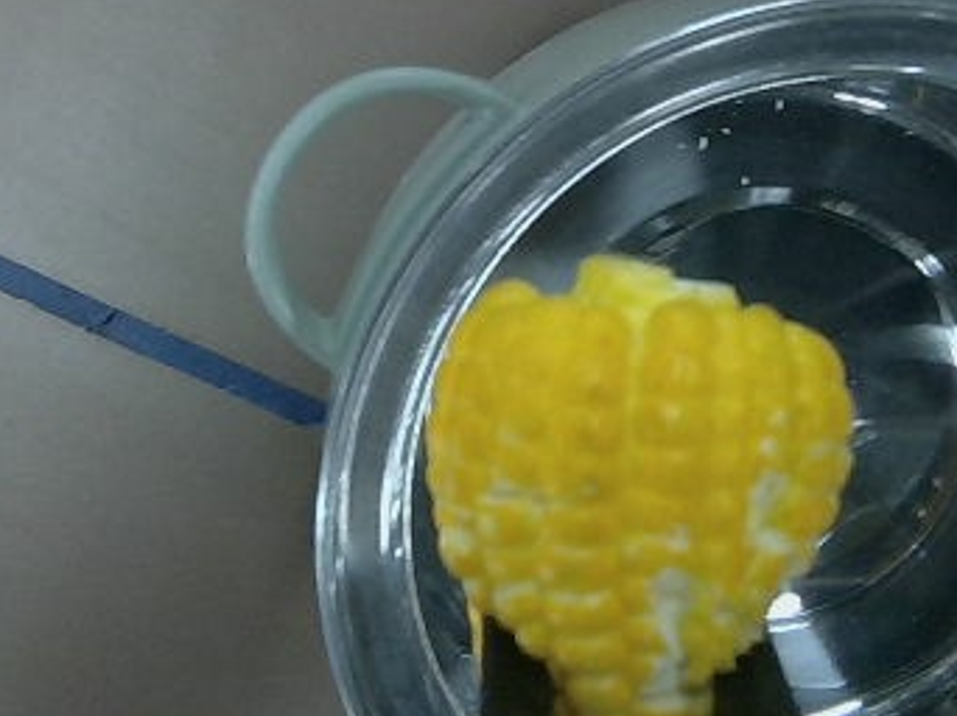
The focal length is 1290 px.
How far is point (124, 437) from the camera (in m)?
0.405
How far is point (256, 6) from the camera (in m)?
0.390
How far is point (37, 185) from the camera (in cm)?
39.3
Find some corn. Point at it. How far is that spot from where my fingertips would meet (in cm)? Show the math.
Where the fingertips would meet: at (617, 679), depth: about 16.0 cm
Corn: at (636, 432), depth: about 14.1 cm
Forward = object depth - fingertip depth = 14.1 - 16.0 = -1.9 cm
Right of the fingertips: about 0.1 cm
Down from the fingertips: about -3.4 cm
Straight-line distance = sqrt(forward^2 + right^2 + down^2) = sqrt((-1.9)^2 + 0.1^2 + (-3.4)^2) = 3.9 cm
